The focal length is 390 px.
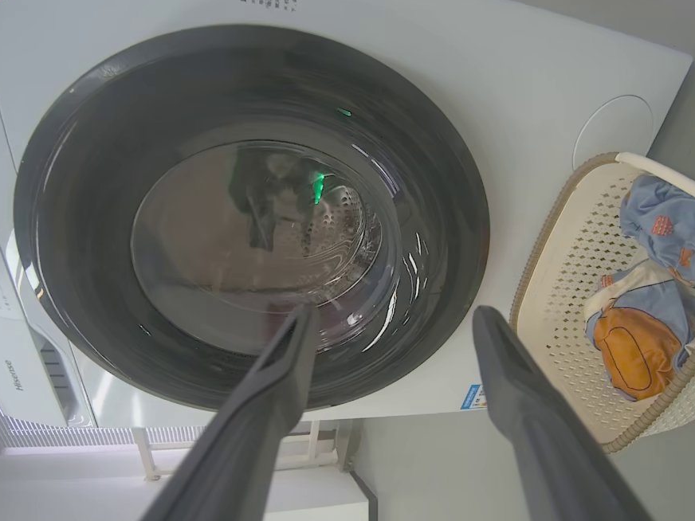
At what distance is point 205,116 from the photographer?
361 millimetres

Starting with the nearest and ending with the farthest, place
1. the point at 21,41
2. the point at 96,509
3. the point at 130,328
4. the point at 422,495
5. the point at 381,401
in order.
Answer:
1. the point at 21,41
2. the point at 130,328
3. the point at 381,401
4. the point at 422,495
5. the point at 96,509

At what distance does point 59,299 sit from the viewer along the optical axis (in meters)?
0.430

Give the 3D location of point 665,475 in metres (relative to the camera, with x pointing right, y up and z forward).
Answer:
(0.393, -0.267, 0.426)

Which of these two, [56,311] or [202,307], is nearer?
[56,311]

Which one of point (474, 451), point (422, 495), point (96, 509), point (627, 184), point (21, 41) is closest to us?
point (21, 41)

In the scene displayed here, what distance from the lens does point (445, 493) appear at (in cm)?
101.1

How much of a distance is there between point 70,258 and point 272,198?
208 mm

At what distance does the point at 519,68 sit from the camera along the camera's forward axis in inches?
15.62

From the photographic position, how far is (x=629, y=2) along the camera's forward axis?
0.533 meters

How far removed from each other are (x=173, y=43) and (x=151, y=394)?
45.5 centimetres

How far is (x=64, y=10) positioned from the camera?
13.36 inches

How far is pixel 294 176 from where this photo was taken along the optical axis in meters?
0.454

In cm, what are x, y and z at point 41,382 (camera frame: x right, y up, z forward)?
(-40.9, -16.4, 54.2)

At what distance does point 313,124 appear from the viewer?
14.96 inches

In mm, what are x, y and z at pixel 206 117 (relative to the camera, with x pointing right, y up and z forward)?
(-122, 124, 362)

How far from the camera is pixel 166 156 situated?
38.4 cm

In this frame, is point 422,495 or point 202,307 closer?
point 202,307

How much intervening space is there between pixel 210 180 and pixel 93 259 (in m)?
0.142

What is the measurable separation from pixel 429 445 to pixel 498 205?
35.60 inches

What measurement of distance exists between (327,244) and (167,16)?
0.280 m

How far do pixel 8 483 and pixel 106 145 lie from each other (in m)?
2.091

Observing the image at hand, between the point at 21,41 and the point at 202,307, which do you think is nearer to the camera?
the point at 21,41
